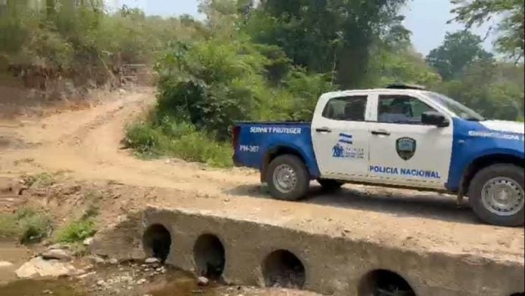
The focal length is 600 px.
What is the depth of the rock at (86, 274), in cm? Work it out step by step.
Opposite edges: (76, 278), (96, 272)
Physical size ~ 30.6 cm
Size in pixels = sqrt((96 - 76)**2 + (278 - 272)**2) = 21 px
Depth = focal length * physical size / size in pixels = 600 * 30.6 / 21 = 874.3 cm
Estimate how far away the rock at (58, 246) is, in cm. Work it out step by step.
Opposite edges: (47, 246), (69, 246)
Physical size ~ 36.0 cm
Size in pixels = 69 - 47 = 22 px
Depth = focal length * physical size / size in pixels = 600 * 36.0 / 22 = 981.8 cm
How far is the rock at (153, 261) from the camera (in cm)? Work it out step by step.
Opposite edges: (144, 260), (160, 260)
Physical size ~ 25.7 cm
Size in pixels = 160 - 144 = 16 px
Depth = focal length * physical size / size in pixels = 600 * 25.7 / 16 = 963.8 cm
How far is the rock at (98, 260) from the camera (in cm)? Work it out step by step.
Opposite edges: (88, 257), (105, 261)
Physical size ~ 29.0 cm
Size in pixels = sqrt((105 - 88)**2 + (261 - 257)**2) = 17 px
Depth = focal length * physical size / size in pixels = 600 * 29.0 / 17 = 1023.5 cm
